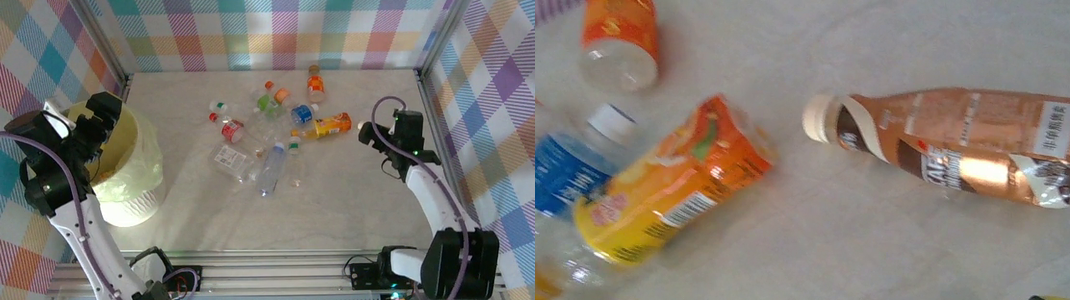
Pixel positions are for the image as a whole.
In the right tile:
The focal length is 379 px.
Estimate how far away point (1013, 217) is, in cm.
22.4
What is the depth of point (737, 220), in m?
0.278
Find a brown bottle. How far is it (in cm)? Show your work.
Pixel: (967, 146)
Endpoints: (935, 183), (955, 88)
Apparent size = √((955 − 935)² + (183 − 88)²) = 97 px
True size ≈ 5.3 cm
Distance = focal length × true size / apparent size = 379 × 5.3 / 97 = 20.7 cm
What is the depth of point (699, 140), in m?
0.236
